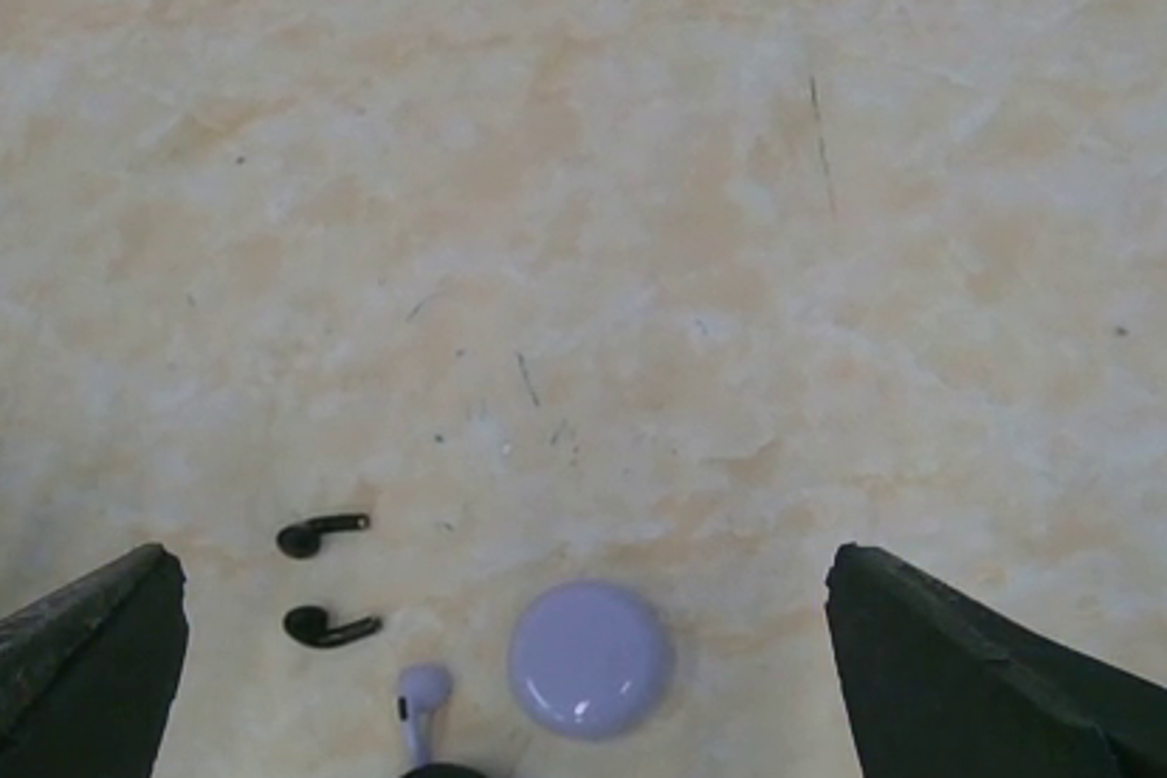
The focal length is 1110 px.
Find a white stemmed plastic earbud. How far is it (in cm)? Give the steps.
Location: (424, 683)
Opposite edges: (425, 666), (425, 765)
Size in the image = 765 - 666 = 99 px
Physical size ≈ 3.1 cm
Distance = focal length · physical size / size in the image = 1110 · 3.1 / 99 = 34.8 cm
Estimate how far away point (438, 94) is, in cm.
47.8
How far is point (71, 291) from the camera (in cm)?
47.5
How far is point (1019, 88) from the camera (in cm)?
41.6
